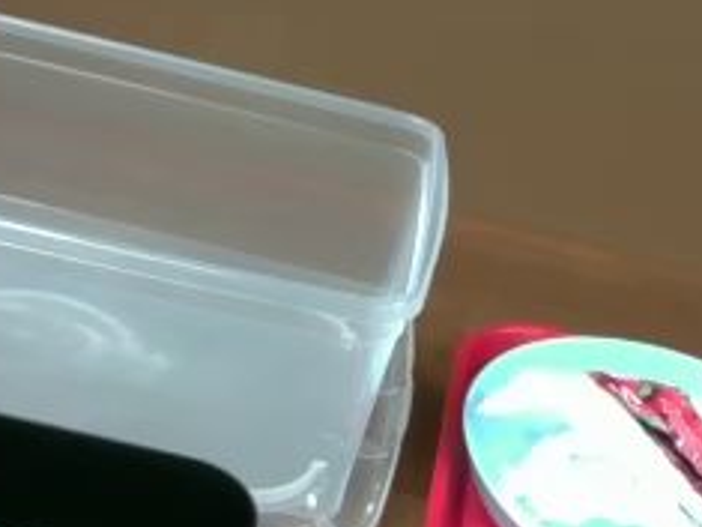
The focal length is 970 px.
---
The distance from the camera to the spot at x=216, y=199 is 475 mm.
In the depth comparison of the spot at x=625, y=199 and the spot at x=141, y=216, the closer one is the spot at x=141, y=216.
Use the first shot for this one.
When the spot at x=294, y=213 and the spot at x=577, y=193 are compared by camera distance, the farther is the spot at x=577, y=193.
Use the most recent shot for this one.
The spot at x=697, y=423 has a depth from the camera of 414 mm.
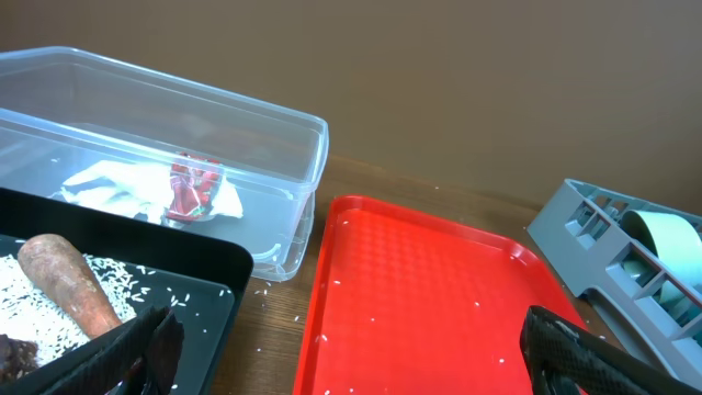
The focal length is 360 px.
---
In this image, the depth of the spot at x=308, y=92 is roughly 575 mm.
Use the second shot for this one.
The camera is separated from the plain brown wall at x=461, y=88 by 572 mm.
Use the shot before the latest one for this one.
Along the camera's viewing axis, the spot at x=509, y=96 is 594 mm out.
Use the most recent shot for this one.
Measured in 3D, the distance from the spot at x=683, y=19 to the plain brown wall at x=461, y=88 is 332 mm.
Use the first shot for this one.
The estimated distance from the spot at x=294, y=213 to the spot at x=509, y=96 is 190 mm.
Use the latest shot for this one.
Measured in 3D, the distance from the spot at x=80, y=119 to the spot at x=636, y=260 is 683 mm.
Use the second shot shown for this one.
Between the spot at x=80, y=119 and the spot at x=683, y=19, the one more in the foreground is the spot at x=80, y=119.
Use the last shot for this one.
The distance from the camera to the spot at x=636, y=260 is 403 mm.
